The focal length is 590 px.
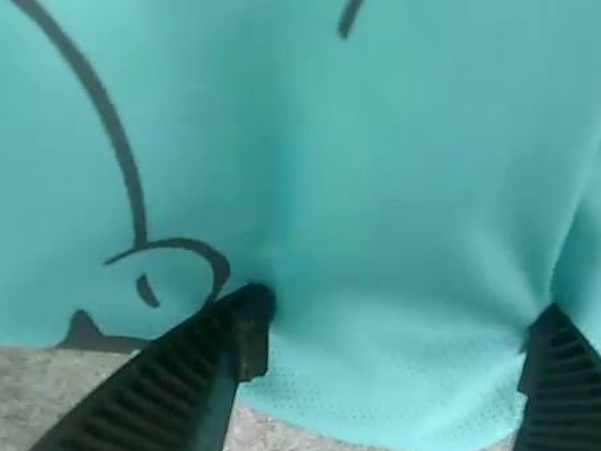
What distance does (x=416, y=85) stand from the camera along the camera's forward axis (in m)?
0.107

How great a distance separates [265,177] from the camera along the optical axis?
0.119 meters

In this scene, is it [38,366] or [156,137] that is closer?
[156,137]

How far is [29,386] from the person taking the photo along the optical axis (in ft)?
0.561

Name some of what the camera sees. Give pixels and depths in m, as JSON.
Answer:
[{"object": "teal shirt", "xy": [374, 156], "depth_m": 0.113}]

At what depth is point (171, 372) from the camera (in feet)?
0.329

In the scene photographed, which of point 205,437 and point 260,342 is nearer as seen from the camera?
point 205,437

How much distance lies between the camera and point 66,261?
125mm

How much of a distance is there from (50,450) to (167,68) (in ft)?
0.213

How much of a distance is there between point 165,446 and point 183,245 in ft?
0.154

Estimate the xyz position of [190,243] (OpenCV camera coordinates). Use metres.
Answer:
(-0.023, 0.004, 0.126)

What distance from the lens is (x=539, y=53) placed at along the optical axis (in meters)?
0.107

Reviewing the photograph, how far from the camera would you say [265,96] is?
0.365 feet

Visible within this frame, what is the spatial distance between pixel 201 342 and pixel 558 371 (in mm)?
63

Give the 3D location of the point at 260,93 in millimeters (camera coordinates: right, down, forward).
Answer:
(-8, -25, 111)

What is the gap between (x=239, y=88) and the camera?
111 millimetres

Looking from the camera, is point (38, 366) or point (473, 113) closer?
point (473, 113)
